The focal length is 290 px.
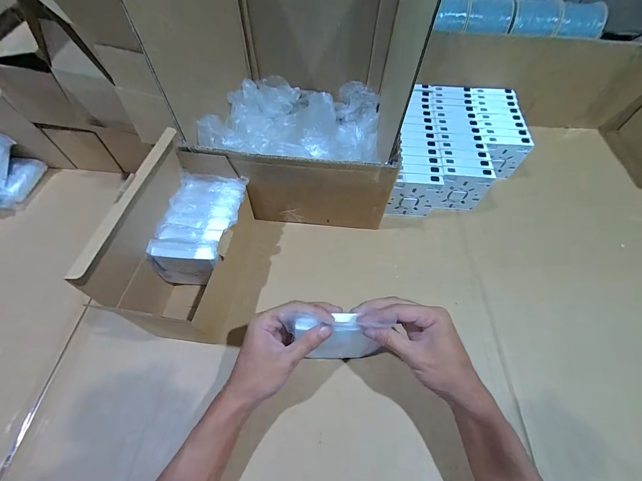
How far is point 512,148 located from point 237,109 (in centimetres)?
50.0

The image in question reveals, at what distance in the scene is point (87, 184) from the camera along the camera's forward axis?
0.558 meters

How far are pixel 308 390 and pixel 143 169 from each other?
337 mm

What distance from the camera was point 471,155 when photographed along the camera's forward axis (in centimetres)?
49.1

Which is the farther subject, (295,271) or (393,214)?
(393,214)

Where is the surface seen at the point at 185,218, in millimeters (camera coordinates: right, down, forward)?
(-190, -31, 401)

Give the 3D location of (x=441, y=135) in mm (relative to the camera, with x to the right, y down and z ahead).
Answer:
(218, -190, 520)

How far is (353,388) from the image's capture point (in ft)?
1.206

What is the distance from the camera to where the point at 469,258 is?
478mm

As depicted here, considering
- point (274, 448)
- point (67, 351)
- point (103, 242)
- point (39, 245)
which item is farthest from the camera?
point (39, 245)

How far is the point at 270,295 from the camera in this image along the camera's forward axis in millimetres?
442

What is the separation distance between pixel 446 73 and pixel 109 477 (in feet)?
2.711

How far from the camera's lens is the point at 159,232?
381 millimetres

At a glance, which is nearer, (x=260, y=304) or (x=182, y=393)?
(x=182, y=393)

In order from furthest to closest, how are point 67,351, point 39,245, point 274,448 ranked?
point 39,245 → point 67,351 → point 274,448

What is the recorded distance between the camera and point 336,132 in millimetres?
580

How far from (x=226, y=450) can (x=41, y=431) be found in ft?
0.793

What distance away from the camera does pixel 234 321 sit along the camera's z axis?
0.412 m

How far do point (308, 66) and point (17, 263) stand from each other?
0.626m

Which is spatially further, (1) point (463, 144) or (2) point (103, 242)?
(1) point (463, 144)

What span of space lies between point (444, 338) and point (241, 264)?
0.306 meters

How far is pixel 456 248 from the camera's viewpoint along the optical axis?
0.488 m

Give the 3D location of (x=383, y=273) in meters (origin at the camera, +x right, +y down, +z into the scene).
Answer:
(0.101, 0.053, 0.464)
